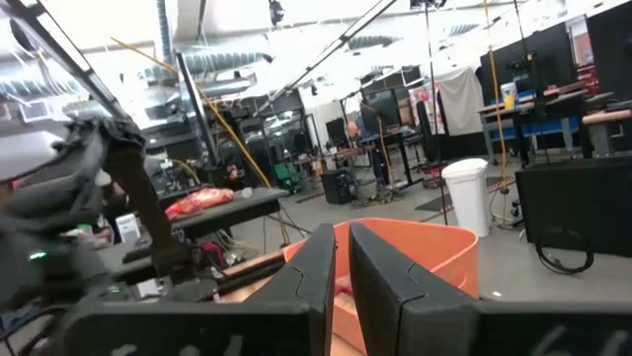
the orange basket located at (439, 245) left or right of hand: right
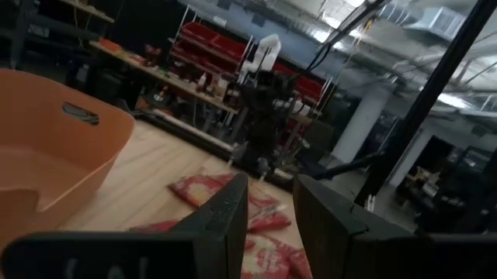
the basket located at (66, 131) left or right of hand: left
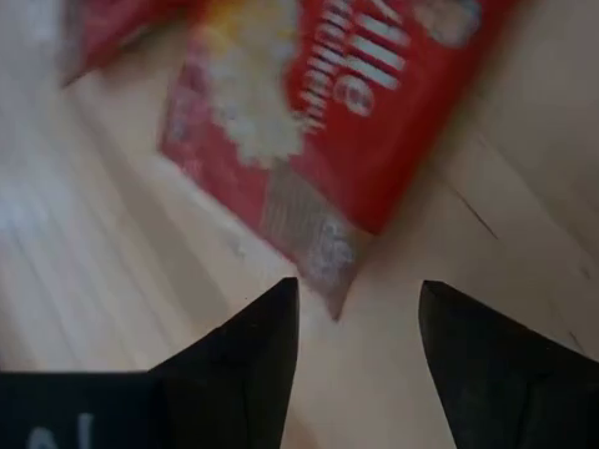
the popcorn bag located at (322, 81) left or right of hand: left
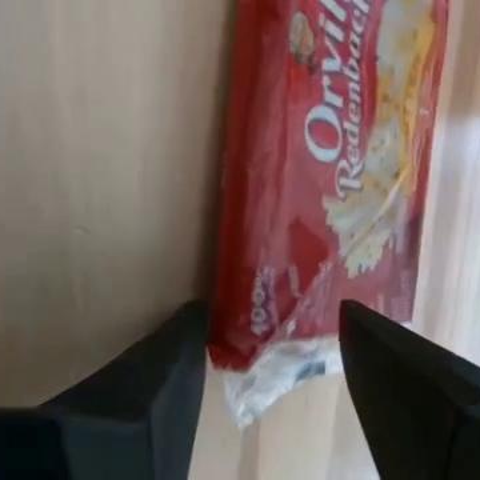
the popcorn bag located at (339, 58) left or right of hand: right
